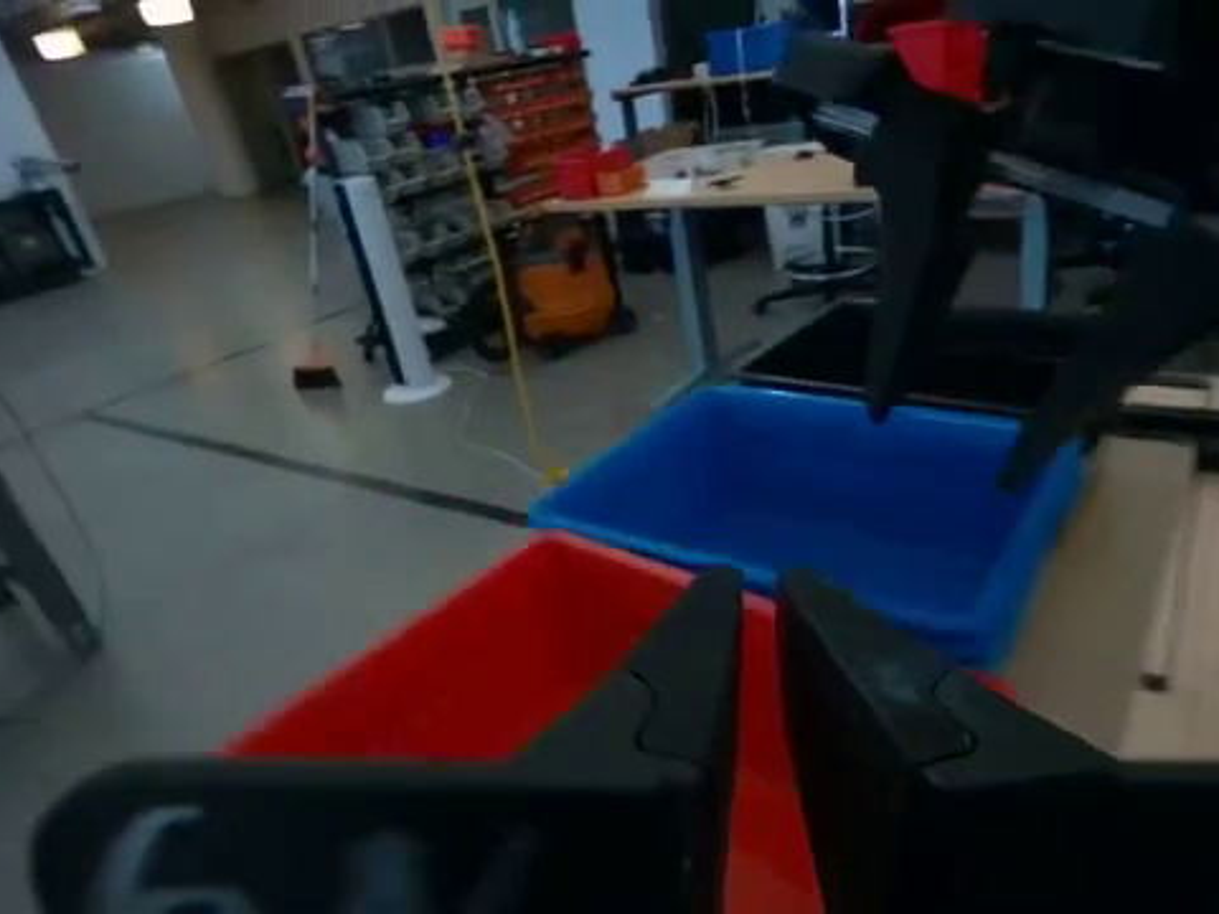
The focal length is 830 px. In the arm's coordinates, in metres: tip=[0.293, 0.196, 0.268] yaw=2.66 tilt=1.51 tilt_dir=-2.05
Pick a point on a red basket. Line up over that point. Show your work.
Red basket: at (476, 674)
Going straight down, the gripper lands: below the picture
Offset right in the picture ≈ -0.089 m
Offset up in the picture ≈ 0.105 m
Picture right, in the arm's axes = (cos(yaw), sin(yaw)) = (cos(2.66), sin(2.66)) = (-0.886, 0.463)
Picture up, in the arm's axes = (-sin(yaw), cos(yaw)) = (-0.463, -0.886)
Move = offset right · picture right + offset up · picture up = -0.089 · (-0.886, 0.463) + 0.105 · (-0.463, -0.886) = (0.030, -0.134) m
Goal = tip + move = (0.293, 0.196) + (0.030, -0.134) = (0.323, 0.062) m
Length of the move = √(0.030² + (-0.134)²) = 0.137 m
Lined up before the move (within 0.02 m)? 0.137 ≥ 0.02, so no
